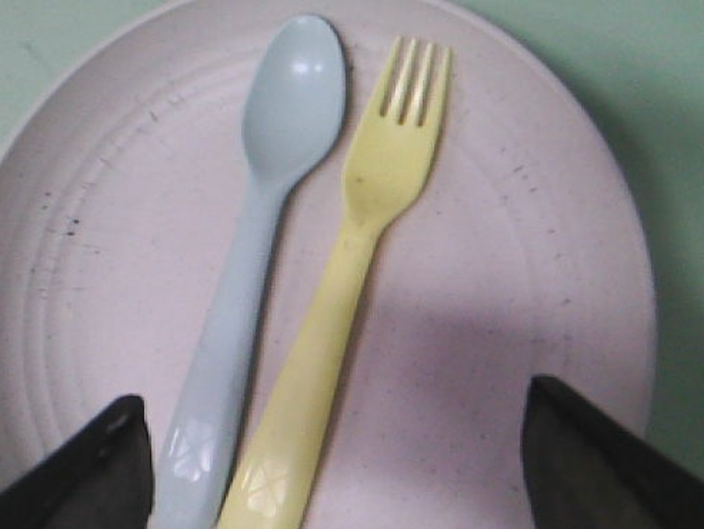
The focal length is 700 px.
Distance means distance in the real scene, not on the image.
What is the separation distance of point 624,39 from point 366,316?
11.4cm

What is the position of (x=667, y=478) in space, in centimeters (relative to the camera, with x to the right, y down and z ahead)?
(3.6, 2.5, 8.4)

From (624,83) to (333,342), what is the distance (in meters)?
0.116

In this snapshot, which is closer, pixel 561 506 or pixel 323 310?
pixel 561 506

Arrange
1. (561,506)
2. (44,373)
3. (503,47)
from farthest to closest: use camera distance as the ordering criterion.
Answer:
(44,373) > (503,47) > (561,506)

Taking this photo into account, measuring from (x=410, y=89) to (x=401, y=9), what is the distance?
0.023m

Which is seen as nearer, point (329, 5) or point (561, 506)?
point (561, 506)

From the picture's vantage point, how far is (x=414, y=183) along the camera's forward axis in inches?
8.30

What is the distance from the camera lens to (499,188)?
21.2 centimetres

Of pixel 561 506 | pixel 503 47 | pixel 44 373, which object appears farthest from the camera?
pixel 44 373

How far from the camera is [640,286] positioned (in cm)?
18.0

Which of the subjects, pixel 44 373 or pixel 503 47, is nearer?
pixel 503 47

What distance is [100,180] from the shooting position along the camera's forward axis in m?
0.226

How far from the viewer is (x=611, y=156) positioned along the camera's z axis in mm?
184

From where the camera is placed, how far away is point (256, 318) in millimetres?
213

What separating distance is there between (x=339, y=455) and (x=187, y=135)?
0.364 feet

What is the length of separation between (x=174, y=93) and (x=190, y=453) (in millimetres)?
113

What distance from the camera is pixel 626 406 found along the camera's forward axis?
0.177m

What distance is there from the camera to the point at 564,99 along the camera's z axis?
0.621 ft

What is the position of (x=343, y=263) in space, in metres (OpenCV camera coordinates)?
(-0.003, 0.000, 0.208)

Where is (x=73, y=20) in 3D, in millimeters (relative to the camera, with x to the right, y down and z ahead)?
(-99, -86, 246)

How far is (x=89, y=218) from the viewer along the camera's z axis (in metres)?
0.226

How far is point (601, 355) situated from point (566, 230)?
0.037 m
